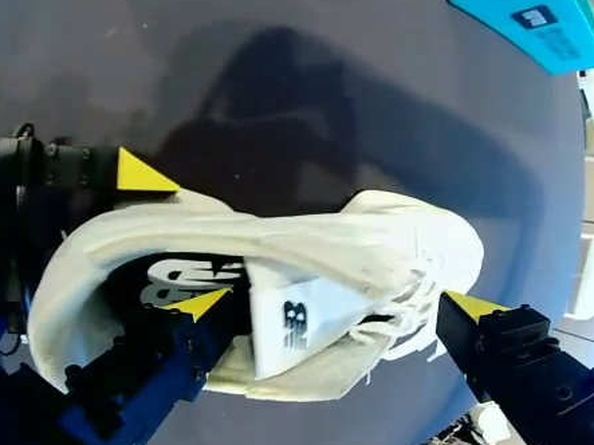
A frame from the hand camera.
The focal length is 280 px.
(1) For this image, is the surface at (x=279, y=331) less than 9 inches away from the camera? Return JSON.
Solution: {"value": true}
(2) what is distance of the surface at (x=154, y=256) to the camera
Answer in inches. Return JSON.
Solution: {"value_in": 5.1}
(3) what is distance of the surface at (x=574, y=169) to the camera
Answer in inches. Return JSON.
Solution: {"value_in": 16.4}
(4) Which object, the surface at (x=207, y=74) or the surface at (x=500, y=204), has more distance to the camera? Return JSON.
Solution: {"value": "surface at (x=500, y=204)"}
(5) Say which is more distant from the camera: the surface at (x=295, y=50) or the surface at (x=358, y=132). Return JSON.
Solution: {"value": "surface at (x=358, y=132)"}
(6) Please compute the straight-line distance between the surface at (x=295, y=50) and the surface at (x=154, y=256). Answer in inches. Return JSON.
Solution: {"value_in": 6.4}
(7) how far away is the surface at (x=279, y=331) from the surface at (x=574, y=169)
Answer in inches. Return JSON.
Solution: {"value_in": 29.4}
